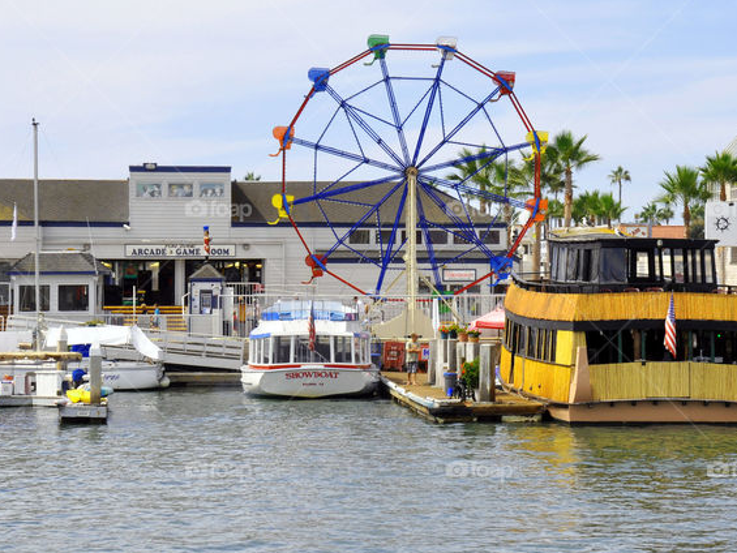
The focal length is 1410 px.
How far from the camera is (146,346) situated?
55.2m

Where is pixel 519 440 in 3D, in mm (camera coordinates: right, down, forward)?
(3920, 4242, 36500)

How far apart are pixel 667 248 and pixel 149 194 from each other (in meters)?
42.8

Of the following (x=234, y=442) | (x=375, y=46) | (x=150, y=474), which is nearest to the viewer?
(x=150, y=474)

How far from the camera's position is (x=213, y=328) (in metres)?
60.6

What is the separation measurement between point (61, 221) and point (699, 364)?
156ft

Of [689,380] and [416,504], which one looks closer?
[416,504]

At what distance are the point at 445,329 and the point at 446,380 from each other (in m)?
9.17

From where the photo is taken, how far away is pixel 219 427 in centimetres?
4142

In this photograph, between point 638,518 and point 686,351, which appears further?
point 686,351

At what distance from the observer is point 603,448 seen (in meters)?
34.6

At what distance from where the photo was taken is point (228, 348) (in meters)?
59.1

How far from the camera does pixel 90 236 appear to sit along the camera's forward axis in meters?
77.6

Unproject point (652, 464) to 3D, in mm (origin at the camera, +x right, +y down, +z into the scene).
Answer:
(6455, 4284, 31837)

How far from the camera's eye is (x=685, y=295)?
3808 cm

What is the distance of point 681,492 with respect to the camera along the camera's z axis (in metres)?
28.3

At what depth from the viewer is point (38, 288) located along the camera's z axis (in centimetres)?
6608

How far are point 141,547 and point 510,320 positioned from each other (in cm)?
2521

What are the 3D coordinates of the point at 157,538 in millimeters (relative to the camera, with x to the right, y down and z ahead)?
(-3609, 4477, 24576)

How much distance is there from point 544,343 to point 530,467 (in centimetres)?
995

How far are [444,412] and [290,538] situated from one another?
16416 millimetres

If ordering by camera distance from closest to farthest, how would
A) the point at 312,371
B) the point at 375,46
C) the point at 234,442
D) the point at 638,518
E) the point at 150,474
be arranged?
the point at 638,518
the point at 150,474
the point at 234,442
the point at 312,371
the point at 375,46

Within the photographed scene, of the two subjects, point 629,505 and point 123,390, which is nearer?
point 629,505
